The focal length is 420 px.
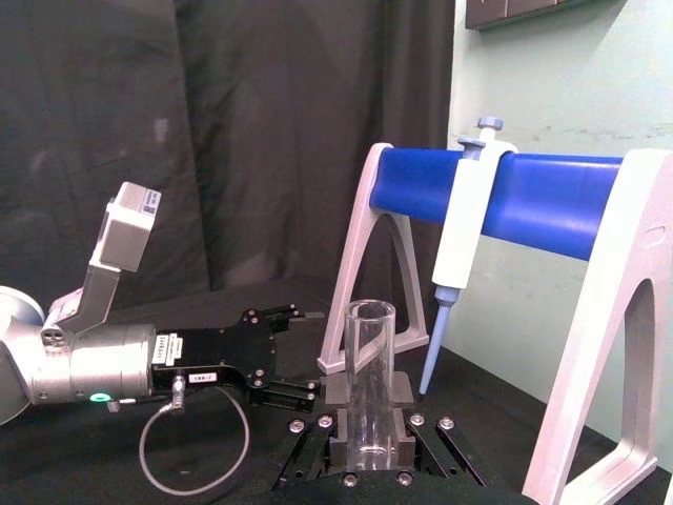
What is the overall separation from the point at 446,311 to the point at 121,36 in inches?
23.24

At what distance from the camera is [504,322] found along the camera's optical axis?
85.0 cm

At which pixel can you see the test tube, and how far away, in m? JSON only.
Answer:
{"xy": [368, 363], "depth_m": 0.135}

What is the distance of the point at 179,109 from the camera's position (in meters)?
0.655

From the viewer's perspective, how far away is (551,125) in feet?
2.276

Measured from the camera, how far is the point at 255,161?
75.2 centimetres

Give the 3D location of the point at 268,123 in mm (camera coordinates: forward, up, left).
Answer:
(742, 233, 120)

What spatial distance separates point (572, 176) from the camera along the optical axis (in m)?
0.286

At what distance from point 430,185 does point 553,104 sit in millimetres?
432

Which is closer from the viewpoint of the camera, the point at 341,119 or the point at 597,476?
the point at 597,476

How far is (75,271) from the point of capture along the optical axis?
65.9 cm

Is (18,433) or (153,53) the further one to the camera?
(153,53)

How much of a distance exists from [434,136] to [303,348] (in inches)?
20.10

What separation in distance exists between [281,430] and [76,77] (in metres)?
0.556

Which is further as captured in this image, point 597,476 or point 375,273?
point 375,273

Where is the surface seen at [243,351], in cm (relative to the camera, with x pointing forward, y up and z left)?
(34.5, -8.2, 7.7)

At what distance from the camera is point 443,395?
1.577 feet

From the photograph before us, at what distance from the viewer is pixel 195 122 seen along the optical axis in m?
0.678
